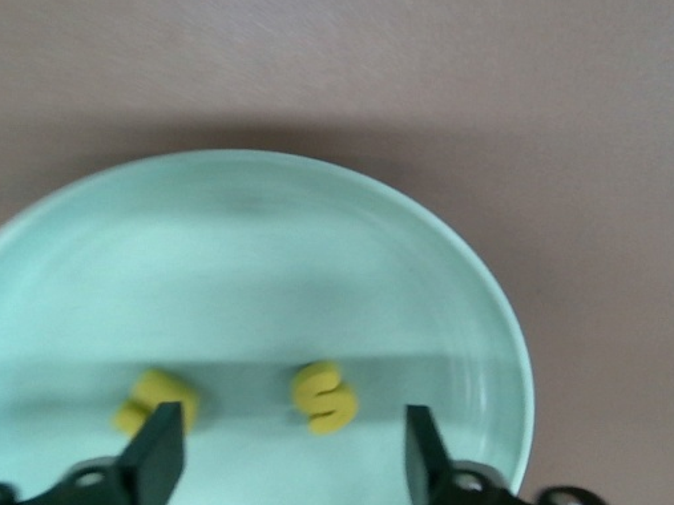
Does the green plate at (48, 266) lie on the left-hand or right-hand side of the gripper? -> Left
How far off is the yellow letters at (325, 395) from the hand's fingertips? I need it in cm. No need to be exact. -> 2 centimeters
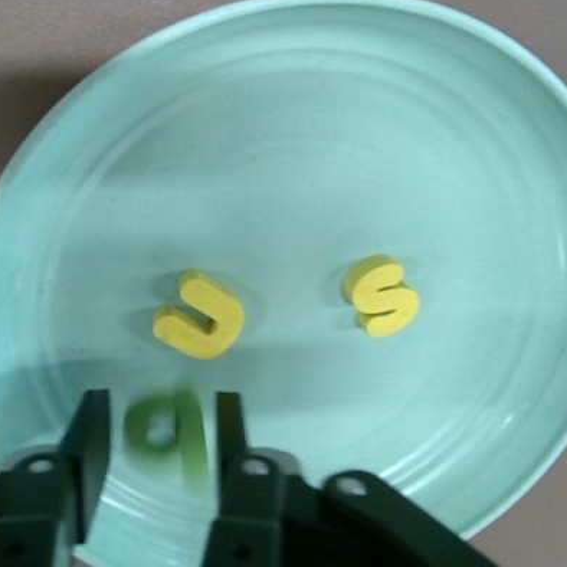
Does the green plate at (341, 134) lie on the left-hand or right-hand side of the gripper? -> Right
